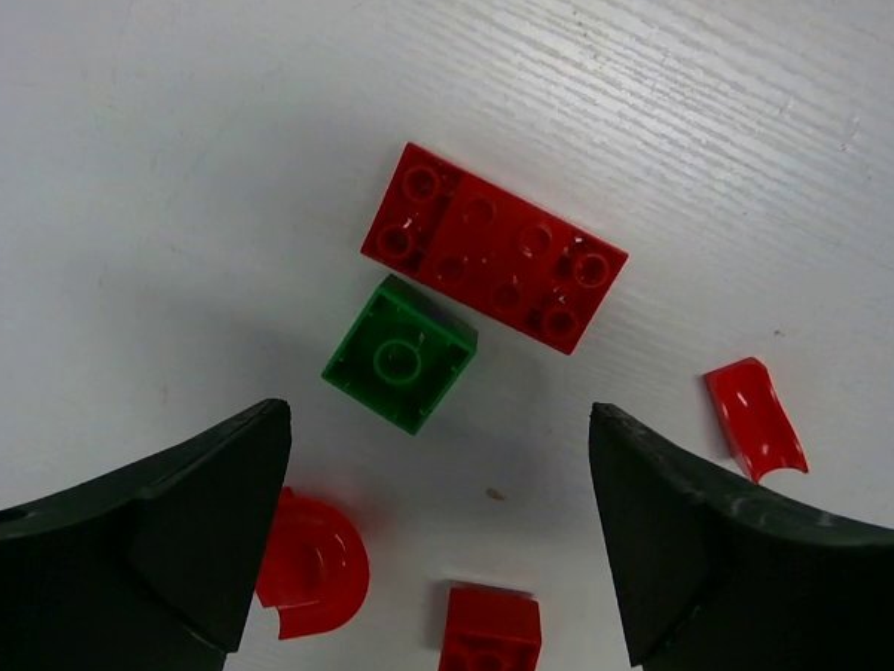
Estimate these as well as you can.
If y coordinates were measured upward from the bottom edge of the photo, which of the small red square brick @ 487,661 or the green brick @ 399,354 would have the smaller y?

The small red square brick.

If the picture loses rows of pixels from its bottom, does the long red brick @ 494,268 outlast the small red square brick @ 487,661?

Yes.

